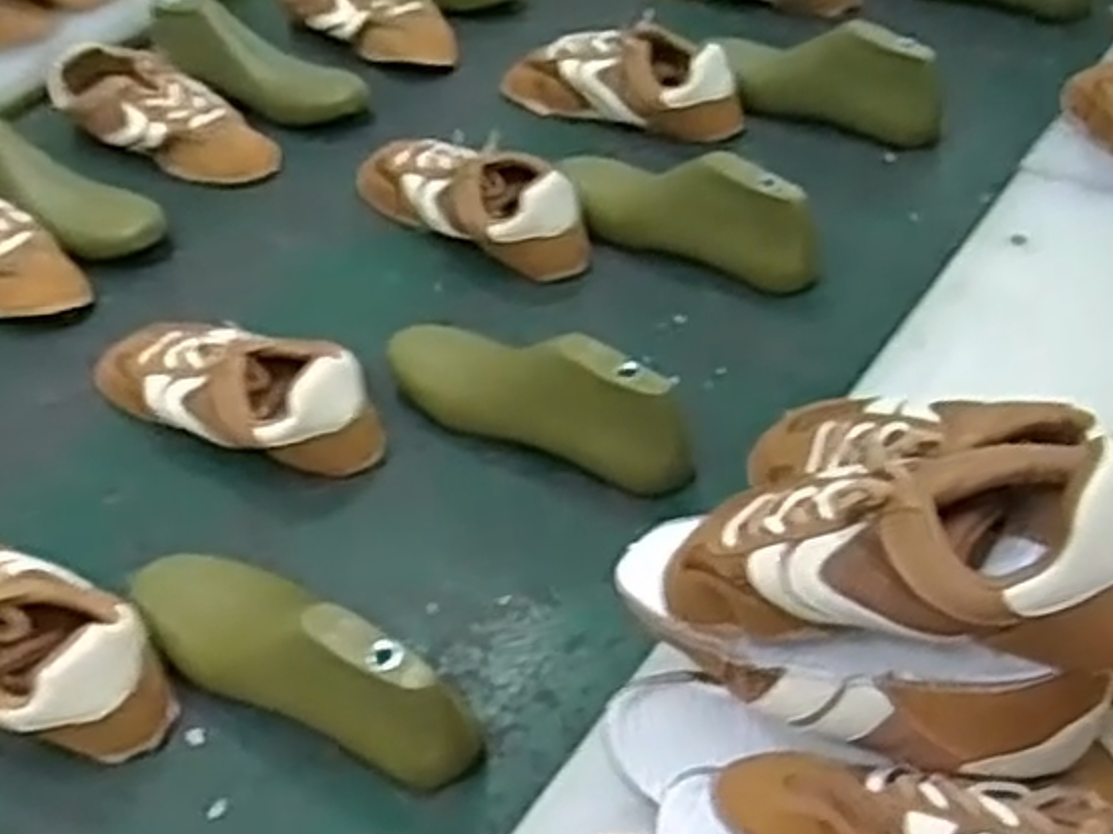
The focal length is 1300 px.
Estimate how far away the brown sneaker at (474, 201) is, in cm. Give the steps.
Edges: (364, 159), (590, 255)
Real size across the line of sight: about 18.8 cm
Size in pixels = sqrt((590 - 364)^2 + (255 - 159)^2) = 246 px
Distance = focal length * real size / size in pixels = 1300 * 18.8 / 246 = 99.3 cm
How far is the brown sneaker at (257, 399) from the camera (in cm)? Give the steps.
Edges: (95, 362), (386, 443)
Real size across the line of sight: about 19.9 cm
Size in pixels = sqrt((386 - 95)^2 + (443 - 362)^2) = 302 px
Distance = focal length * real size / size in pixels = 1300 * 19.9 / 302 = 85.7 cm
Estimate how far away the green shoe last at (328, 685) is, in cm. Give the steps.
Edges: (128, 579), (484, 746)
Real size across the line of sight: about 20.6 cm
Size in pixels = sqrt((484 - 128)^2 + (746 - 579)^2) = 393 px
Distance = focal length * real size / size in pixels = 1300 * 20.6 / 393 = 68.1 cm
